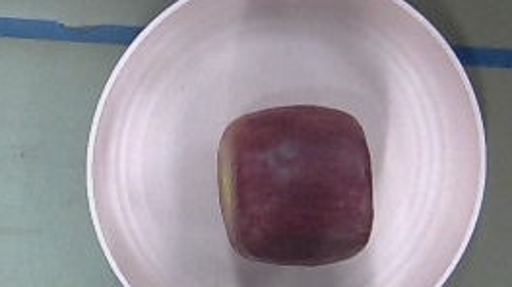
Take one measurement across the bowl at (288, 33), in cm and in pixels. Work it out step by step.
Real span ≈ 19.4 cm
Opposite edges: (88, 163), (483, 163)
Span in the image = 483 − 88 = 395 px
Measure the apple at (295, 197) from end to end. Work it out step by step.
Real span ≈ 7.0 cm
Opposite edges: (291, 107), (298, 264)
Span in the image = √((298 − 291)² + (264 − 107)²) = 157 px
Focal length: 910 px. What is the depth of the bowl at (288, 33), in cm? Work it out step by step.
Depth = focal length × real span ÷ span in the image = 910 × 19.4 ÷ 395 = 44.7 cm
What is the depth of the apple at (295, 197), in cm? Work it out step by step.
Depth = focal length × real span ÷ span in the image = 910 × 7.0 ÷ 157 = 40.6 cm
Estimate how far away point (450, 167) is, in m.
0.45
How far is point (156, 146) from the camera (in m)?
0.46
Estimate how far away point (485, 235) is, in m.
0.48
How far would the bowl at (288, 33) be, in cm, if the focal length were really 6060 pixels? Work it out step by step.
Depth = focal length × real span ÷ span in the image = 6060 × 19.4 ÷ 395 = 297.6 cm
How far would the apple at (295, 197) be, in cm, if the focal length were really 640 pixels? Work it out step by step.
Depth = focal length × real span ÷ span in the image = 640 × 7.0 ÷ 157 = 28.5 cm
